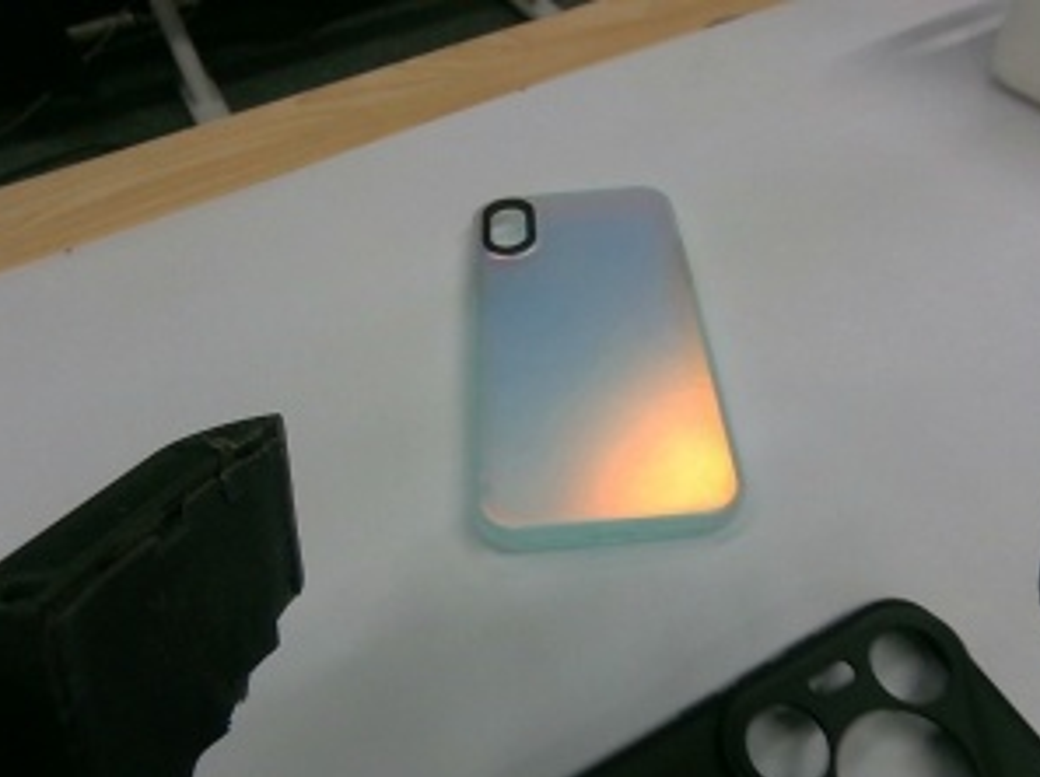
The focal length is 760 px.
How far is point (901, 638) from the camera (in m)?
0.180
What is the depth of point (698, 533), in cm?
20.9
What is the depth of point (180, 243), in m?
0.288
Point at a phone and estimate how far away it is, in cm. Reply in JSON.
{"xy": [607, 463], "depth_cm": 21.6}
